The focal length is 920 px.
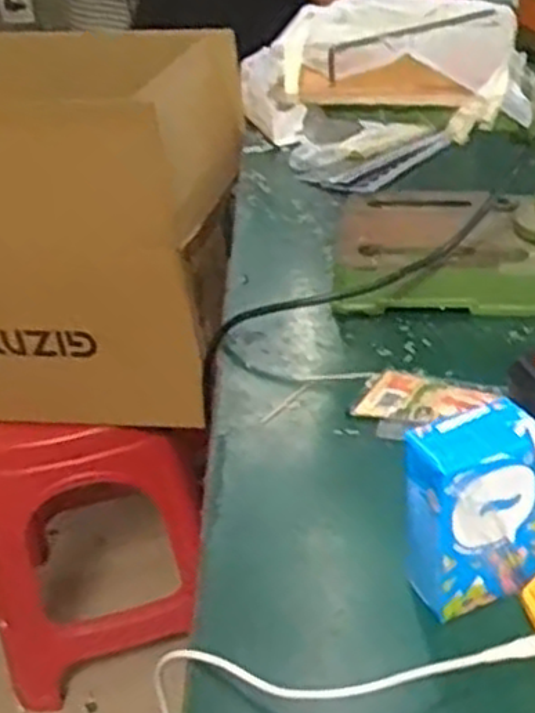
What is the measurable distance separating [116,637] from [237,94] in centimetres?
82.1

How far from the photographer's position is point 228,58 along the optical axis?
4.055ft

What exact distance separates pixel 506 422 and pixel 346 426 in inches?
8.70

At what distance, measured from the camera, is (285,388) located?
74.7 centimetres

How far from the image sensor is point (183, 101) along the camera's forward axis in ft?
4.050

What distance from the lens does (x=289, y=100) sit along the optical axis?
0.754 meters

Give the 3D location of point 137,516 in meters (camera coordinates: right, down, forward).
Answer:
(-0.267, 0.337, 1.955)

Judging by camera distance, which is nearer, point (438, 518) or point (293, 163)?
point (438, 518)

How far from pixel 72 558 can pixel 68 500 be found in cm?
34.6

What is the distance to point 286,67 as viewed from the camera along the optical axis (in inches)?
29.67

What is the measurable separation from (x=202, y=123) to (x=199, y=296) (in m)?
0.249

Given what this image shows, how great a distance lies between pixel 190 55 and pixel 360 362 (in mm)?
569

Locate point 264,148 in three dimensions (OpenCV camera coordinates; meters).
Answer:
(0.001, -0.266, 1.233)

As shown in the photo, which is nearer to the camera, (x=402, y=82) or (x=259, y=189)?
(x=402, y=82)

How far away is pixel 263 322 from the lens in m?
0.790

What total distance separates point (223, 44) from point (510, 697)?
100.4 cm

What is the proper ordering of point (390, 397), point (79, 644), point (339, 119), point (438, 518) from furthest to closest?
1. point (79, 644)
2. point (339, 119)
3. point (390, 397)
4. point (438, 518)

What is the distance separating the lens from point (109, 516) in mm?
1965

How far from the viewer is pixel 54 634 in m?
1.422

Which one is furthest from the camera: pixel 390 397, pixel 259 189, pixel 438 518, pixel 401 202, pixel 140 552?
pixel 140 552

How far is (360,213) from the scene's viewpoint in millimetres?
936

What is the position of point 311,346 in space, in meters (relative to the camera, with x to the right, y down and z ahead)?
(0.039, -0.008, 0.783)
